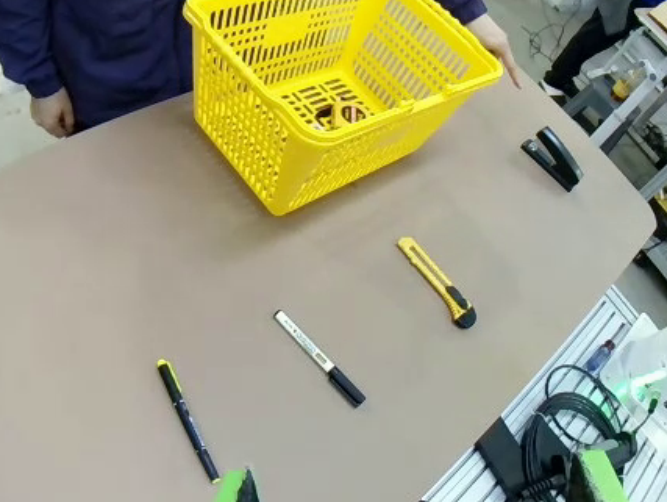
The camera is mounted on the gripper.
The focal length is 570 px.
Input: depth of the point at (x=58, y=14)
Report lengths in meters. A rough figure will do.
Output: Maybe 0.68 m.
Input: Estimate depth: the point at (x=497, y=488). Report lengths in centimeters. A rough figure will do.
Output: Looks like 75 cm.
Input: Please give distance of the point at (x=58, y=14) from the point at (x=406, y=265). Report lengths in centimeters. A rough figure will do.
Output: roughly 60 cm
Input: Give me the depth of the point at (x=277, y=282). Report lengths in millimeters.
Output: Looks like 650 mm.
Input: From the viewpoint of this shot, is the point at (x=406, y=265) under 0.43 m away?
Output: no
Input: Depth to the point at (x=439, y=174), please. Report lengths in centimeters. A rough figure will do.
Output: Its depth is about 84 cm.
